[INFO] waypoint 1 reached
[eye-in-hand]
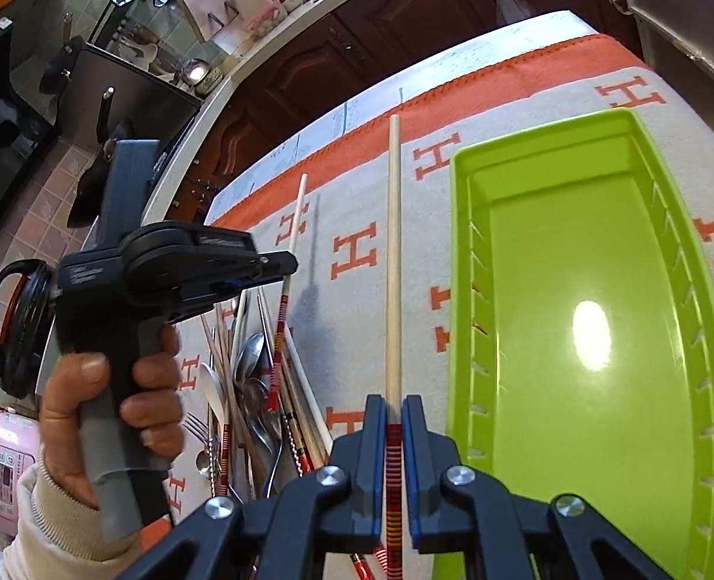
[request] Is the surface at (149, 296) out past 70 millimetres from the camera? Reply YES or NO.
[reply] YES
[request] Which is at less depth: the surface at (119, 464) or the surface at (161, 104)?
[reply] The surface at (119, 464)
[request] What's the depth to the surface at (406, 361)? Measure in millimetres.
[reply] 214 millimetres
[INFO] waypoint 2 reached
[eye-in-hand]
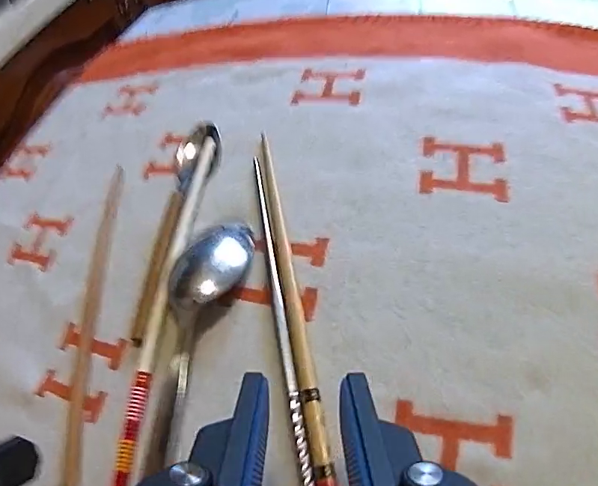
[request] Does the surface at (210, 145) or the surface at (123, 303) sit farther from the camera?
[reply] The surface at (210, 145)
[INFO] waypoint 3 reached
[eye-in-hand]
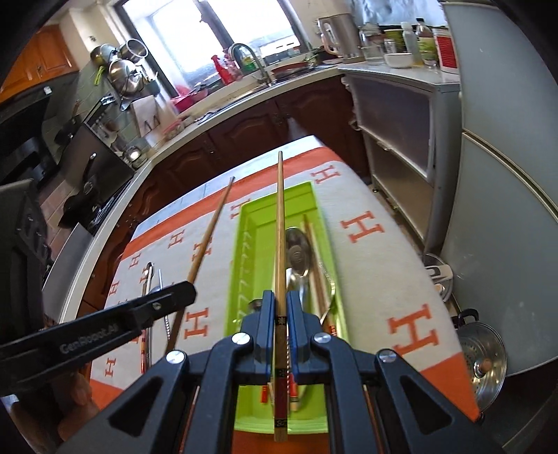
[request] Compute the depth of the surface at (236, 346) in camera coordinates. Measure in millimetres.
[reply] 74 millimetres
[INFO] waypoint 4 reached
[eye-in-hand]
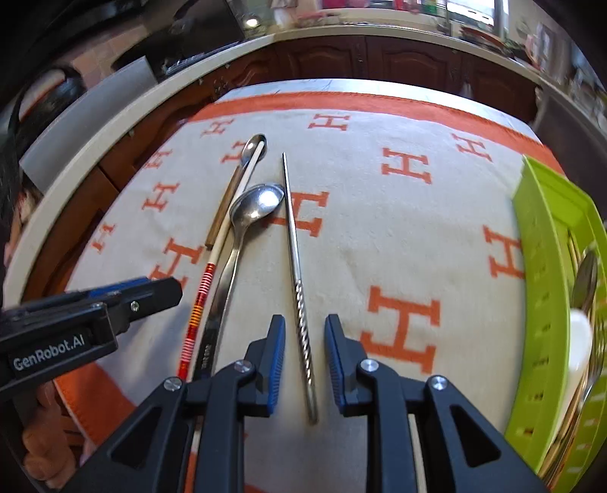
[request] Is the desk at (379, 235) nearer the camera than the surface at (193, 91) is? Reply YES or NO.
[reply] YES
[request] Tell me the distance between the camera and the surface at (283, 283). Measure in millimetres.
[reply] 146 millimetres
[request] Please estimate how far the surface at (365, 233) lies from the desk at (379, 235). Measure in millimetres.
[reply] 10 millimetres
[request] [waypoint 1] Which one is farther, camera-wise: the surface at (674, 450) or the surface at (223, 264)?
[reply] The surface at (223, 264)
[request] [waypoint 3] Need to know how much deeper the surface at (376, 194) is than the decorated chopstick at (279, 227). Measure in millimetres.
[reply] 965 millimetres
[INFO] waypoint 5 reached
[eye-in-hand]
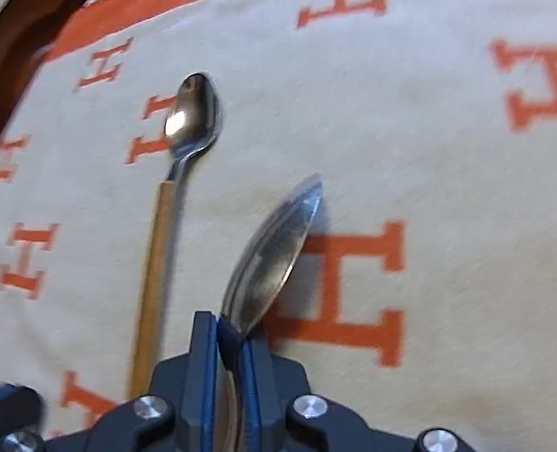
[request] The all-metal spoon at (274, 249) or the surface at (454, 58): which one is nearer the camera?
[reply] The all-metal spoon at (274, 249)
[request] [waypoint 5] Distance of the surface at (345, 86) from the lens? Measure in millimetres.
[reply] 165 millimetres
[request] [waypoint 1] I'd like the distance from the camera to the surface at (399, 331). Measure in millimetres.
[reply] 137 millimetres
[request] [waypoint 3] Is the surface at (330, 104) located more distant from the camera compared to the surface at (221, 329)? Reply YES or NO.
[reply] YES
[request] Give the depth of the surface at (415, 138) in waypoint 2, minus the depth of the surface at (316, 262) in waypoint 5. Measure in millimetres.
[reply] 108 millimetres
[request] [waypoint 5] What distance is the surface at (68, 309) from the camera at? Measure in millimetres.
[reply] 176 millimetres
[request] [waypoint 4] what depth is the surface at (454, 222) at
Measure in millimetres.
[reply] 147 millimetres
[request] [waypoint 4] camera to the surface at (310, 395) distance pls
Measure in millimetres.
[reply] 109 millimetres
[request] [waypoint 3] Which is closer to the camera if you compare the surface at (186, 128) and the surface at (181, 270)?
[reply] The surface at (181, 270)
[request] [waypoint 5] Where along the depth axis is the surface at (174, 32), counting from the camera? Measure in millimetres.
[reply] 244 millimetres
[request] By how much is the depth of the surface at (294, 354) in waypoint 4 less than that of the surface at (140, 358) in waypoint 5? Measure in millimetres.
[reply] 21 millimetres
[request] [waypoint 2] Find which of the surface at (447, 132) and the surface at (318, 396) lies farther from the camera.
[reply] The surface at (447, 132)
